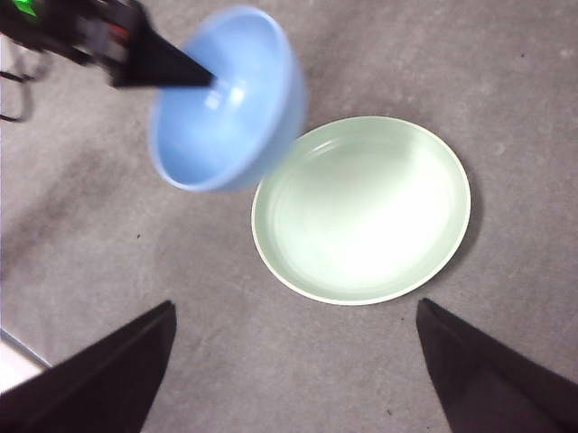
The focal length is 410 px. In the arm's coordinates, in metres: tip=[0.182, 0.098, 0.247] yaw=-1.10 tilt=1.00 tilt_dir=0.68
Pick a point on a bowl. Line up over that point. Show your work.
Bowl: at (227, 100)
Going straight down, the gripper lands at: (391, 420)
Gap right in the image ≈ -0.102 m
Gap up in the image ≈ 0.250 m
Image right, in the arm's axes = (cos(yaw), sin(yaw)) = (cos(-1.10), sin(-1.10)) = (0.454, -0.891)
Image up, in the arm's axes = (-sin(yaw), cos(yaw)) = (0.891, 0.454)
Move = gap right × image right + gap up × image up = -0.102 × (0.454, -0.891) + 0.250 × (0.891, 0.454) = (0.176, 0.204) m
Target = tip + move = (0.182, 0.098) + (0.176, 0.204) = (0.358, 0.302) m
Distance to move = √(0.176² + 0.204²) = 0.269 m
Lined up already (within 0.02 m)? 0.269 ≥ 0.02, so no
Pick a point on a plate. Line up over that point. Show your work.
Plate: at (370, 212)
Going straight down, the gripper lands at: (391, 420)
Gap right in the image ≈ 0.005 m, ignoring height (the point only appears left of the landing spot because of the viewpoint)
Gap up in the image ≈ 0.176 m
Image right, in the arm's axes = (cos(yaw), sin(yaw)) = (cos(-1.10), sin(-1.10)) = (0.454, -0.891)
Image up, in the arm's axes = (-sin(yaw), cos(yaw)) = (0.891, 0.454)
Move = gap right × image right + gap up × image up = 0.005 × (0.454, -0.891) + 0.176 × (0.891, 0.454) = (0.159, 0.075) m
Target = tip + move = (0.182, 0.098) + (0.159, 0.075) = (0.341, 0.173) m
Distance to move = √(0.159² + 0.075²) = 0.176 m
Lined up already (within 0.02 m)? 0.176 ≥ 0.02, so no
